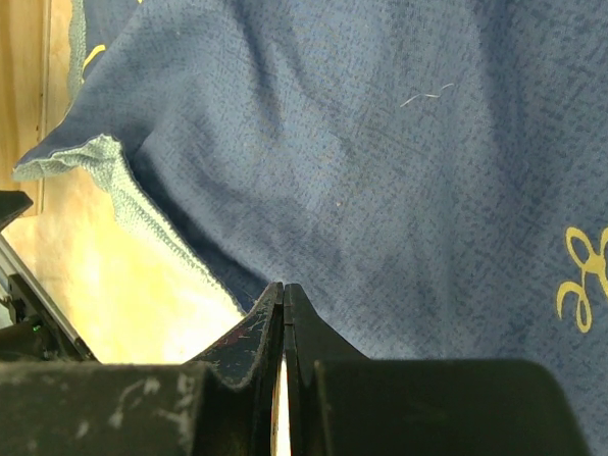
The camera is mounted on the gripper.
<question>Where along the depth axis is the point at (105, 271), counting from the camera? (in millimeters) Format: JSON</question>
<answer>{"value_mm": 343}</answer>
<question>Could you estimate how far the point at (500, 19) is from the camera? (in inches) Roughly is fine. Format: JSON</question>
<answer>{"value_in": 5}</answer>
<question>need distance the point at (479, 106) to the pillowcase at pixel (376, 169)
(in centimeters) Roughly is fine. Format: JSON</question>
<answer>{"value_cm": 4}</answer>
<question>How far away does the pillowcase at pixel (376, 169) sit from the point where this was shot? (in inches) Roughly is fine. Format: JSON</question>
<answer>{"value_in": 6}</answer>
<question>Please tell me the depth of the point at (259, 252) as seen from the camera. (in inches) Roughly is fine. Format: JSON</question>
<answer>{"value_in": 8}</answer>
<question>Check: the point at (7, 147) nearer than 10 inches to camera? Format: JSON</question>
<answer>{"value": false}</answer>
